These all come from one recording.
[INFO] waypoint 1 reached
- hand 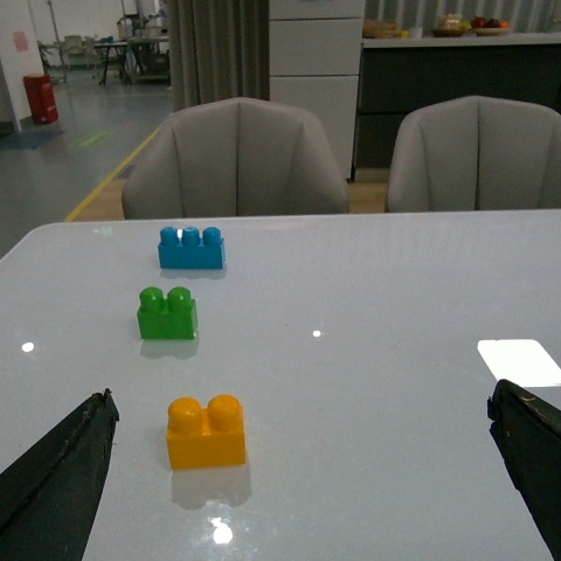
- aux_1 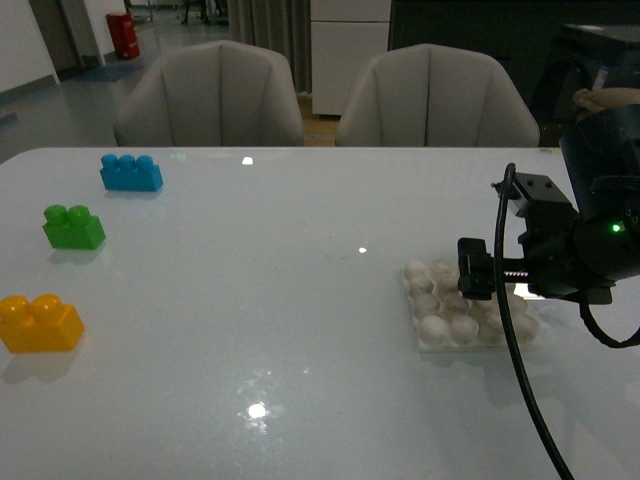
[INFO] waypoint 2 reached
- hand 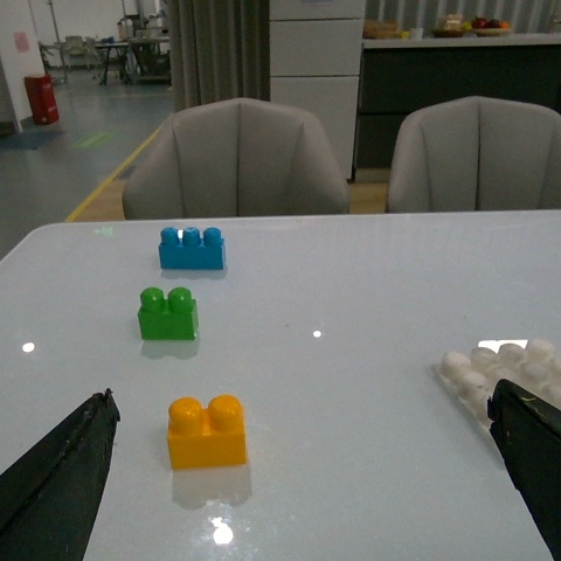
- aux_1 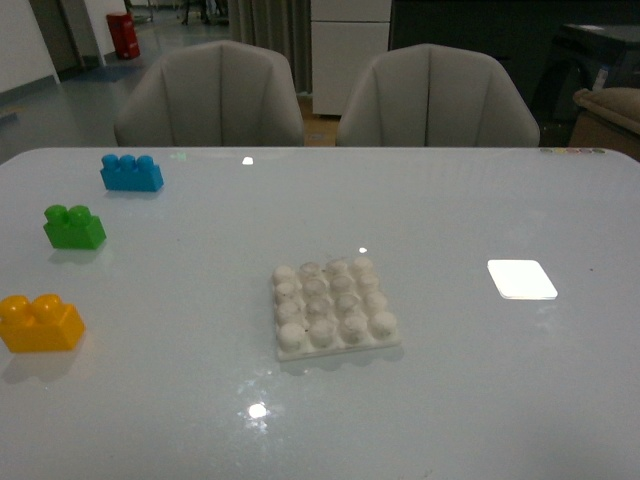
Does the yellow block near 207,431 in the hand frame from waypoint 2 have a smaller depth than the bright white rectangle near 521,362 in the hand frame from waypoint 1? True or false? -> True.
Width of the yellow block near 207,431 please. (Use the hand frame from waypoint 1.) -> 6.2 cm.
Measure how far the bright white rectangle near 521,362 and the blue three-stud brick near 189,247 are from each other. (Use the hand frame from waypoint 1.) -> 44.9 cm.
